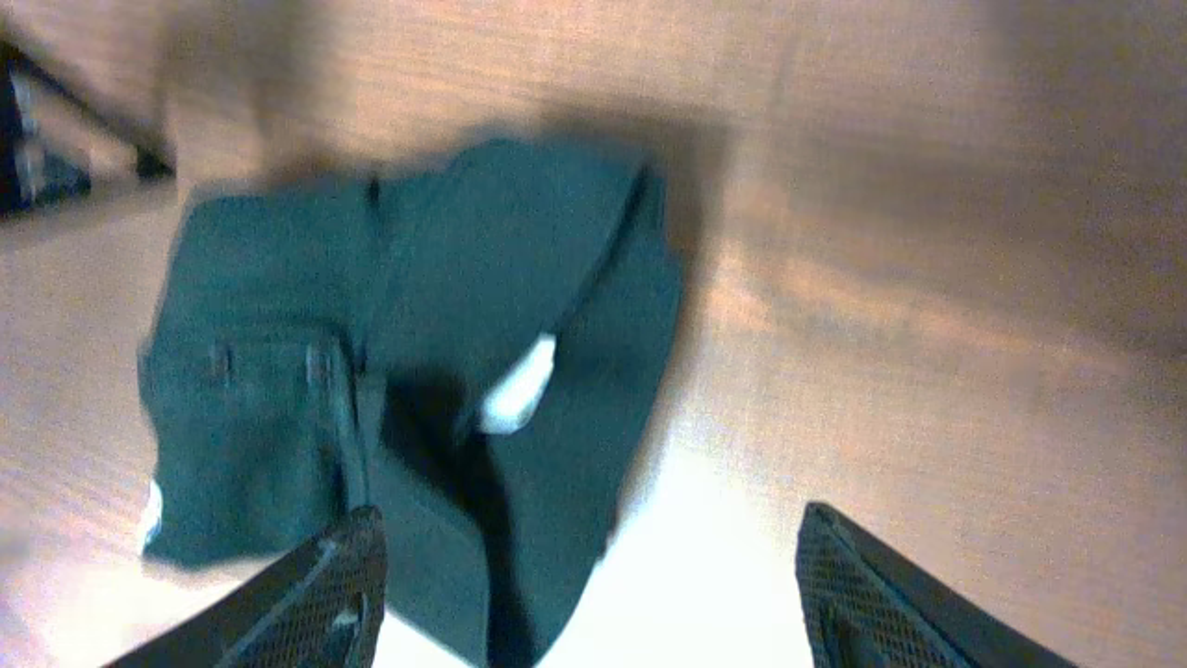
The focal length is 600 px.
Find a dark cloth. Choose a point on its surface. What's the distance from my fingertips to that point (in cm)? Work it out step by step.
Where the fingertips would meet: pixel (586, 552), depth ≈ 9.5 cm
Dark cloth: pixel (364, 294), depth ≈ 26.1 cm
Forward = object depth - fingertip depth = 26.1 - 9.5 = 16.6 cm
Right of the fingertips ≈ -9.7 cm
Down from the fingertips ≈ -5.1 cm
Straight-line distance = √(forward² + right² + down²) = √(16.6² + (-9.7)² + (-5.1)²) = 19.9 cm
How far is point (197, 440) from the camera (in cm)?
24.9
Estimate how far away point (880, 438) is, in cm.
22.3
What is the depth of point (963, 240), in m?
0.22
